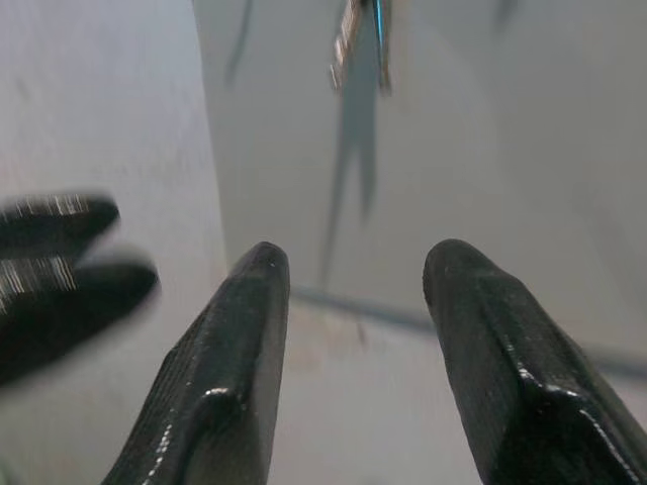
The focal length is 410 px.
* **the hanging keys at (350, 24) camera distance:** 15.9 cm
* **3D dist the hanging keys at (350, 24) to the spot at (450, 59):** 4.3 cm
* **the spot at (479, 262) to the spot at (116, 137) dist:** 28.4 cm
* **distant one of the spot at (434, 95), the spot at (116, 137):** the spot at (116, 137)
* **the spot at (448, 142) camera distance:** 14.9 cm
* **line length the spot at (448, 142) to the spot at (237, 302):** 11.0 cm
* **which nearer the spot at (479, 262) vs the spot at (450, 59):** the spot at (479, 262)
